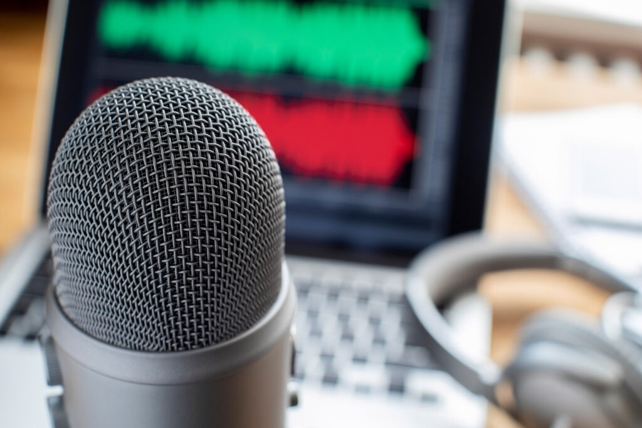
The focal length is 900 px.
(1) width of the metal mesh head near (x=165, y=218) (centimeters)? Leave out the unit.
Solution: 8.6
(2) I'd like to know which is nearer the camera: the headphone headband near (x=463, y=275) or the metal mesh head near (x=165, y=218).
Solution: metal mesh head
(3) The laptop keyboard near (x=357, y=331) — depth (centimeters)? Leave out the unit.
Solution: 54.3
